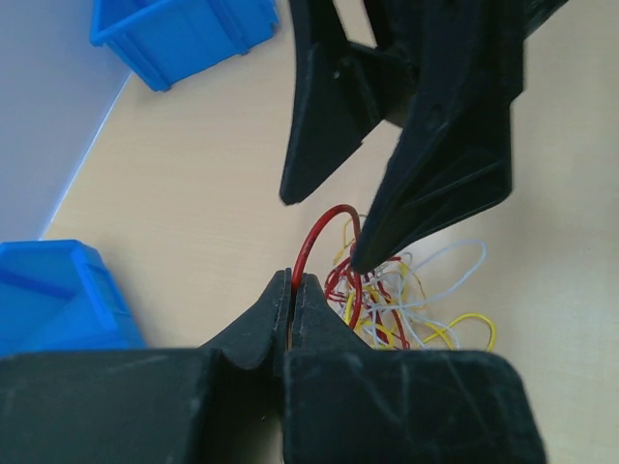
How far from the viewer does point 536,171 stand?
0.355 m

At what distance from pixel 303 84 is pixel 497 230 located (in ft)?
0.799

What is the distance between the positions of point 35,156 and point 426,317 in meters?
0.554

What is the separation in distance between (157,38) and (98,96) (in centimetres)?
15.7

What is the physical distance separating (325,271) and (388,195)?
0.757 ft

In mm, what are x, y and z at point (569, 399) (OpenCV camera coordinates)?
(191, 121, 278)

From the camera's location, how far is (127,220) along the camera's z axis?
1.624 feet

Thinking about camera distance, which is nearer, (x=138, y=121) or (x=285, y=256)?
(x=285, y=256)

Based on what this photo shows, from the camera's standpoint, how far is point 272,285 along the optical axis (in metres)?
0.126

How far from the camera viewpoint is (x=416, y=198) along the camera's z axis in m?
0.163

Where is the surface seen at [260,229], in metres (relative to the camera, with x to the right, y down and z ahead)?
(-0.058, -0.009, 0.424)

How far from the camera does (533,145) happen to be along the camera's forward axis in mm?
366

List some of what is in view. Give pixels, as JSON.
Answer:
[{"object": "red cable", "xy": [311, 234]}]

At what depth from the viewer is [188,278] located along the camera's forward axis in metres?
0.427

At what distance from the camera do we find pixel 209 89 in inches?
21.71

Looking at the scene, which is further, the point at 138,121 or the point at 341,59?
the point at 138,121

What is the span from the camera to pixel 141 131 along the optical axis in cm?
56.1

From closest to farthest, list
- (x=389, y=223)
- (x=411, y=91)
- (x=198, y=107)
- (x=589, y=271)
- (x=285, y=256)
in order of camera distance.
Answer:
(x=389, y=223) < (x=411, y=91) < (x=589, y=271) < (x=285, y=256) < (x=198, y=107)
